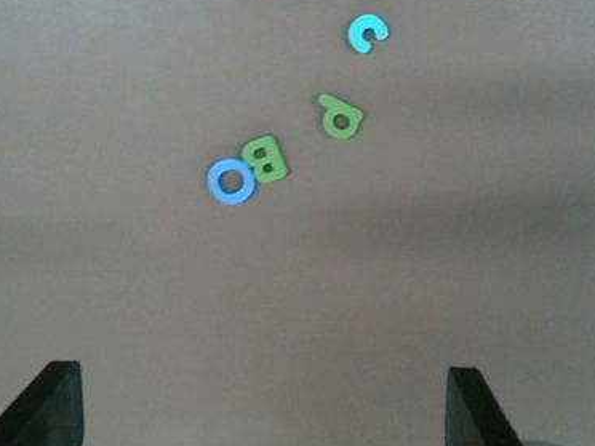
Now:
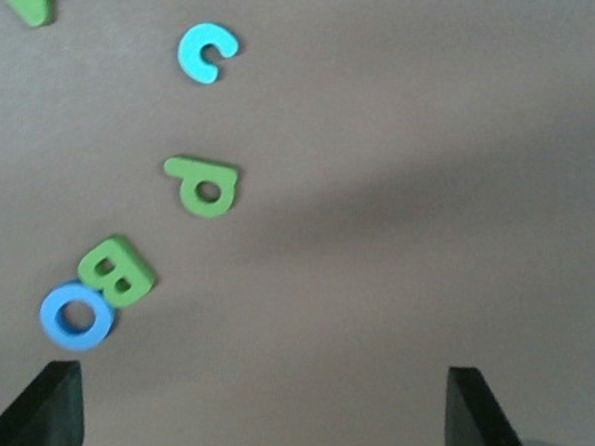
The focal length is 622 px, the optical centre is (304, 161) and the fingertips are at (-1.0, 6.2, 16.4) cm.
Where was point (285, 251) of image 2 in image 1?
[377, 174]
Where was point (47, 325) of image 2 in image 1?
[210, 182]
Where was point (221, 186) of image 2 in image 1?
[350, 120]
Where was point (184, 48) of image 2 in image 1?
[354, 27]
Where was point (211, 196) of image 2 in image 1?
[342, 125]
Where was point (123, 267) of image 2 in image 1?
[272, 156]
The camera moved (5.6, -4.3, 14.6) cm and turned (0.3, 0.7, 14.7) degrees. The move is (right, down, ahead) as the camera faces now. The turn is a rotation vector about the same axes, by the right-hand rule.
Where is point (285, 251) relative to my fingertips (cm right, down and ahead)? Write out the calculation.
In image 1: (377, 174)
Lens distortion: small
Corrected for the turn = (377, 174) rotated by (-0.3, -0.7, -14.7) degrees = (371, 159)
Disparity in y = 159 − 251 = -92 px
Pixels from centre = 159 − 161 = -2 px
Depth = (focal length × move down − pixels from centre × move ahead) / disparity = (622 × (-4.3) − (-2) × 14.6) / (-92) = (-2674.6 − (-29.2)) / (-92) = -2645.4 / (-92) = 28.8 cm
Right of the camera = (x − centre x) × depth / focal length = (285 − 304) × 28.8 / 622 = -0.9 cm
Down from the camera = (y − centre y) × depth / focal length = (251 − 161) × 28.8 / 622 = 4.2 cm
Offset = (right, down, depth) − fingertips = (-0.9, 4.2, 28.8) − (-1.0, 6.2, 16.4) = (0.1, -2.0, 12.4) cm
Between the fingers? no
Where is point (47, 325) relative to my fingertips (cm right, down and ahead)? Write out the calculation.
In image 1: (210, 182)
Lens distortion: small
Corrected for the turn = (210, 182) rotated by (-0.3, -0.7, -14.7) degrees = (211, 209)
Disparity in x = 211 − 47 = 164 px
Pixels from centre = 211 − 304 = -93 px
Depth = (focal length × move right − pixels from centre × move ahead) / disparity = (622 × 5.6 − (-93) × 14.6) / 164 = (3483.2 − (-1357.8)) / 164 = 4841 / 164 = 29.5 cm
Right of the camera = (x − centre x) × depth / focal length = (47 − 304) × 29.5 / 622 = -12.2 cm
Down from the camera = (y − centre y) × depth / focal length = (325 − 161) × 29.5 / 622 = 7.8 cm
Offset = (right, down, depth) − fingertips = (-12.2, 7.8, 29.5) − (-1.0, 6.2, 16.4) = (-11.2, 1.6, 13.1) cm
Between the fingers? no
